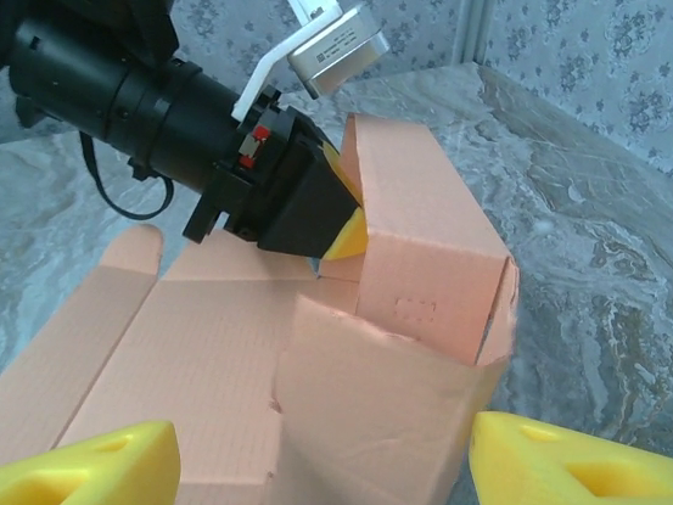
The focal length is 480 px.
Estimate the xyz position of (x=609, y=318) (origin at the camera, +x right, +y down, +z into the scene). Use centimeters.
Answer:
(20.7, 5.0, 36.6)

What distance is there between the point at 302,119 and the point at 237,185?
59 mm

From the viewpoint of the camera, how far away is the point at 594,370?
33.1cm

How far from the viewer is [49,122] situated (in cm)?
61.3

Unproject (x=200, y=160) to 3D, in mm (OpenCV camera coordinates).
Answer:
(-66, -45, 228)

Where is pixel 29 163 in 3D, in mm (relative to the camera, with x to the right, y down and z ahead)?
(-349, -101, 525)

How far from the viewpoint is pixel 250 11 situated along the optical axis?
621mm

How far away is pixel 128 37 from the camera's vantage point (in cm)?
21.1

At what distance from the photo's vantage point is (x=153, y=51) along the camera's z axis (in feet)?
0.70

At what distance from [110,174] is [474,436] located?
51.3 centimetres

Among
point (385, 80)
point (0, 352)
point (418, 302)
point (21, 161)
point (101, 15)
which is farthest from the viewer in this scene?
point (385, 80)

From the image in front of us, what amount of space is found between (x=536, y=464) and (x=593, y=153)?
1.822 ft

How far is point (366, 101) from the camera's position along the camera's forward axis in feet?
2.10

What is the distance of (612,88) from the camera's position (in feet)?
1.89

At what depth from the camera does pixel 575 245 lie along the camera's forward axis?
16.84 inches

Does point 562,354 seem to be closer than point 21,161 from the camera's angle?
Yes

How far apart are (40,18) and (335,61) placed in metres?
0.13

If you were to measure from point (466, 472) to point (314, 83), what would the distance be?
0.23 metres

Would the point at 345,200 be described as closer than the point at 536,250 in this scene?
Yes

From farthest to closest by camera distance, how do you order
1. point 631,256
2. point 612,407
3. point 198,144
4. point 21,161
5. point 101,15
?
point 21,161 > point 631,256 > point 612,407 > point 198,144 > point 101,15

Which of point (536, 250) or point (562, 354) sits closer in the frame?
point (562, 354)

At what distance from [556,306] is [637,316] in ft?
0.19

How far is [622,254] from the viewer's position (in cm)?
41.8
